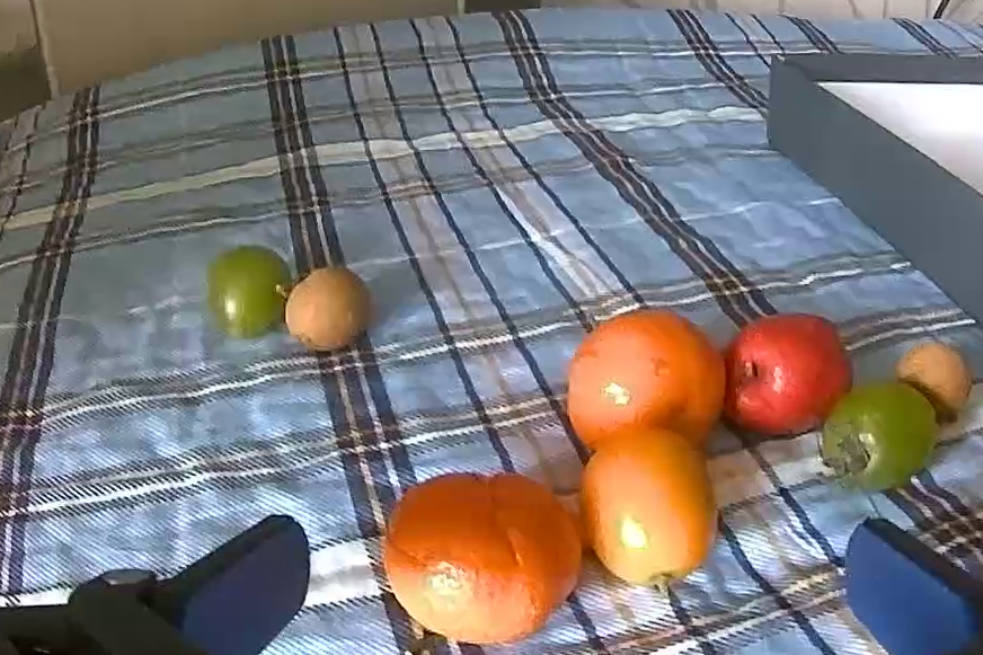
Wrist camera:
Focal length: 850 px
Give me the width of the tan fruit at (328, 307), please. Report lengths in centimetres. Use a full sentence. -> The true width of the tan fruit at (328, 307) is 2.5 cm.
